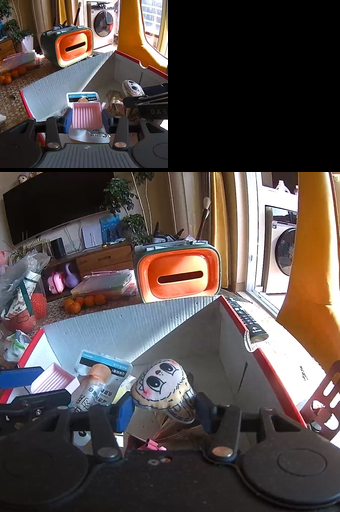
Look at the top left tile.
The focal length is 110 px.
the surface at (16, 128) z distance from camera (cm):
7.4
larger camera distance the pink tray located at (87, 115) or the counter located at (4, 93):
counter
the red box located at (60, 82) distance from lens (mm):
262
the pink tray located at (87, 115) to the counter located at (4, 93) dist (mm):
383
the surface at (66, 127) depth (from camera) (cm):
9.9
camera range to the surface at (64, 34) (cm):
37.1
